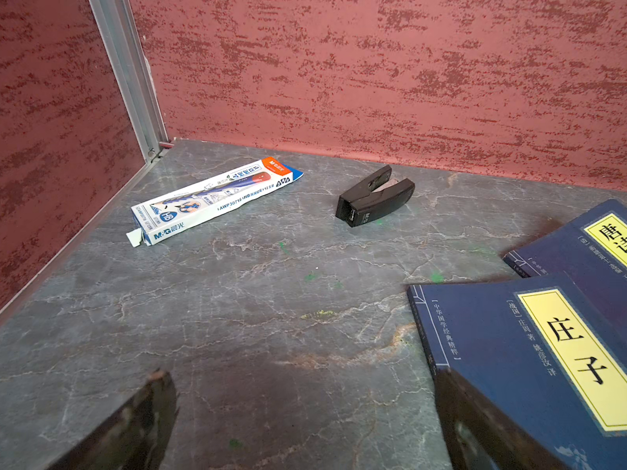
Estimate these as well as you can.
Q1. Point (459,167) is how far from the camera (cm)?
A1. 44.9cm.

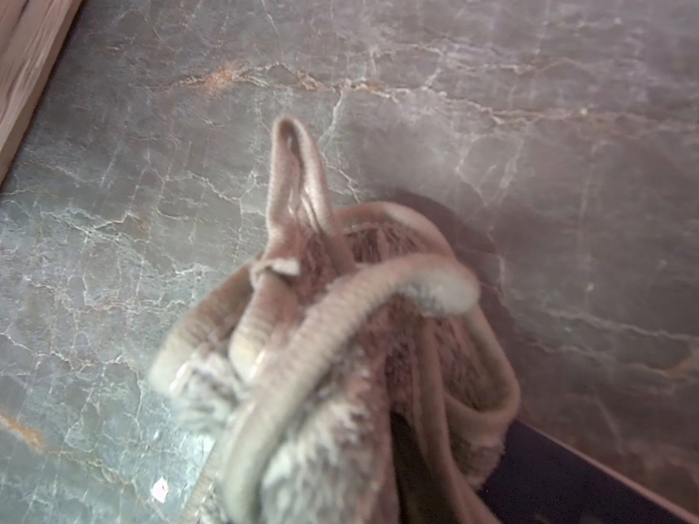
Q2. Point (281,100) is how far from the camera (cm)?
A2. 14.3cm.

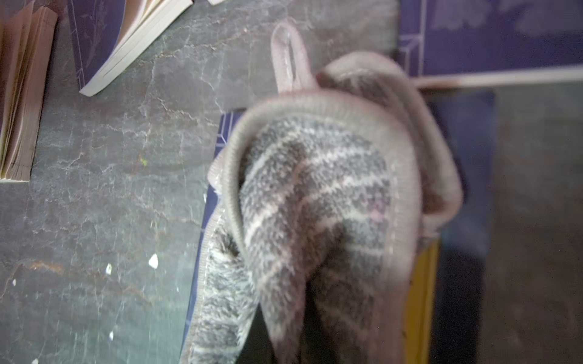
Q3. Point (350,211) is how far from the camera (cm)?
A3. 7.1cm.

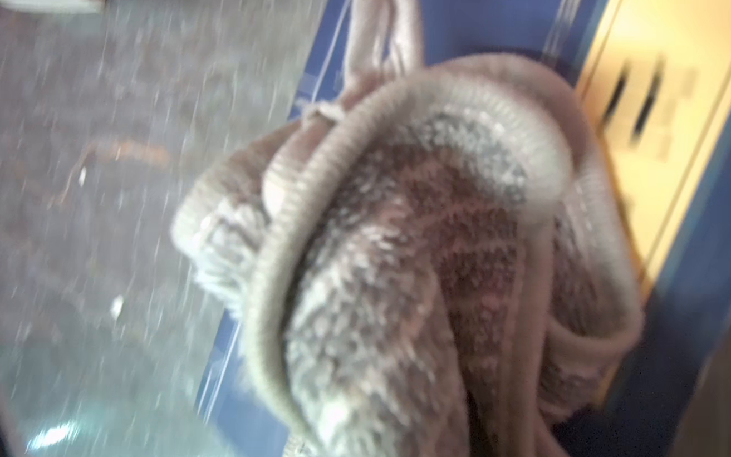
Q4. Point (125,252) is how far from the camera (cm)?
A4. 21.4cm.

